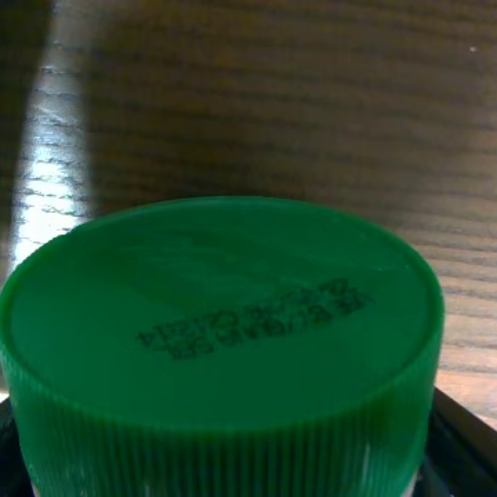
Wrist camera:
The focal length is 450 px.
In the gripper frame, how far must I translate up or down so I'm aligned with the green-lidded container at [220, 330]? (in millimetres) 33 up
